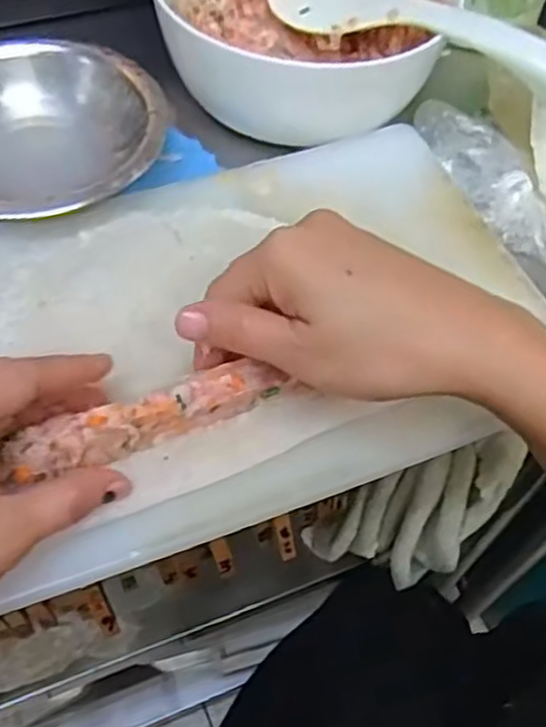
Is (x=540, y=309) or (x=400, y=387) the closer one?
(x=400, y=387)

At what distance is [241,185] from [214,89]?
67 millimetres

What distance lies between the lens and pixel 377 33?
0.462m

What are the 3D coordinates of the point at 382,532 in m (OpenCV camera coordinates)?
(0.089, 0.139, 0.577)

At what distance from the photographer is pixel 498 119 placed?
0.476m

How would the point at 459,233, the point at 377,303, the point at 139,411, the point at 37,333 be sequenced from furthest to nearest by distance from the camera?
the point at 459,233, the point at 37,333, the point at 139,411, the point at 377,303

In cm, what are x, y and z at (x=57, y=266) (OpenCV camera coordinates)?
(-11.4, -5.0, 38.1)

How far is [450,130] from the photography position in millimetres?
454

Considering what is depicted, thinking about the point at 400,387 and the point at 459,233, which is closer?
the point at 400,387

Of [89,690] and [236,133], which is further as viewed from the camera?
[89,690]

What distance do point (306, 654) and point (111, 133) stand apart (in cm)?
46.0

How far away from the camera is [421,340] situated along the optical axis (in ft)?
0.875

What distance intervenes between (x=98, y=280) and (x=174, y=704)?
0.725 meters

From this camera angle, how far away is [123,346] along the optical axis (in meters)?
0.358

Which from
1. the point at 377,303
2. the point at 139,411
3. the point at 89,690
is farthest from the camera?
the point at 89,690

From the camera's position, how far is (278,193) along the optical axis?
1.385ft

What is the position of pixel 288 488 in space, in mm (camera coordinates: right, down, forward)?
(7, 56, 317)

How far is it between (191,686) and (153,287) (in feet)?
2.338

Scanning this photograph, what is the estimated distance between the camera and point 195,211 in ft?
1.342

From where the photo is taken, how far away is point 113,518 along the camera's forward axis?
0.293m

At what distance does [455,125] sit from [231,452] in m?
0.266

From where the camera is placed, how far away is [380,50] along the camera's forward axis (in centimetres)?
46.5

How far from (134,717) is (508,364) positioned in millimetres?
830
